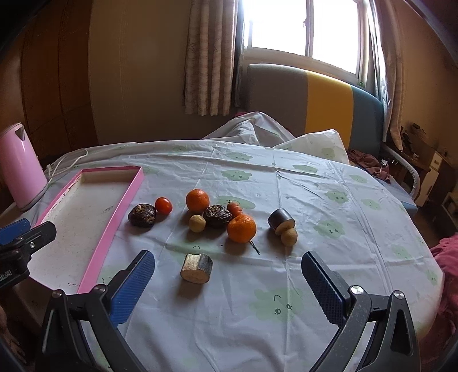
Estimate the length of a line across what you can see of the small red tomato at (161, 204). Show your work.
Actual size ≈ 3.2 cm
Endpoints: (156, 199), (170, 213)
Apparent size = √((170 − 156)² + (213 − 199)²) = 20 px
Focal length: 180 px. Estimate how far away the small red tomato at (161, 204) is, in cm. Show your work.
Distance from the camera = focal length × actual size ÷ apparent size = 180 × 3.2 ÷ 20 = 28.8 cm
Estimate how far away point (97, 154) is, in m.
0.429
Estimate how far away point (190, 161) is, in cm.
42.3
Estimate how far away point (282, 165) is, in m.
0.434
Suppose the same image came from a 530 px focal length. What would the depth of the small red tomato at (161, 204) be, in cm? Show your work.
Distance from the camera = focal length × actual size ÷ apparent size = 530 × 3.2 ÷ 20 = 84.8 cm
